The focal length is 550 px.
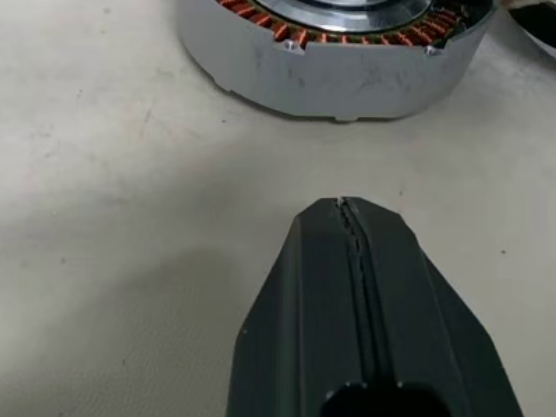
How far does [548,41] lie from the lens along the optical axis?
17.6 cm

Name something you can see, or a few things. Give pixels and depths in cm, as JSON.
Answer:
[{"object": "motor housing", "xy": [330, 7], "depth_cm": 14.3}]

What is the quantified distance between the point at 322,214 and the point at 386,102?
63mm

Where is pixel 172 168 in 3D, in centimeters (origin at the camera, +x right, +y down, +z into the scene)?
(-2.6, -1.0, 13.6)

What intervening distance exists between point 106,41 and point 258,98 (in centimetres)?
5.3

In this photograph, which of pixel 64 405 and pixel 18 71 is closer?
pixel 64 405

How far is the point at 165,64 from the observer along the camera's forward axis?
15.7cm

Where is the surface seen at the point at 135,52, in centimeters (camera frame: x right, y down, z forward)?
(-4.2, -4.6, 15.9)

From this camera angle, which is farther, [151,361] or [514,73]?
[514,73]

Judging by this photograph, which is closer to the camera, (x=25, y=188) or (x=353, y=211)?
(x=353, y=211)

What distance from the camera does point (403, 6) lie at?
147 millimetres

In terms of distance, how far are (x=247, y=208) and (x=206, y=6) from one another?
0.168ft

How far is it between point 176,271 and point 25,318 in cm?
3.1

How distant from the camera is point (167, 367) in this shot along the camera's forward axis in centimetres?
10.9

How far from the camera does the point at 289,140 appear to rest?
14.6 cm

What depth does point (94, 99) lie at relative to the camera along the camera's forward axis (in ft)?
0.48

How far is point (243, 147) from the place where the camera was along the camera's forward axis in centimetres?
14.3

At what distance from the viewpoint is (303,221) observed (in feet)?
0.29
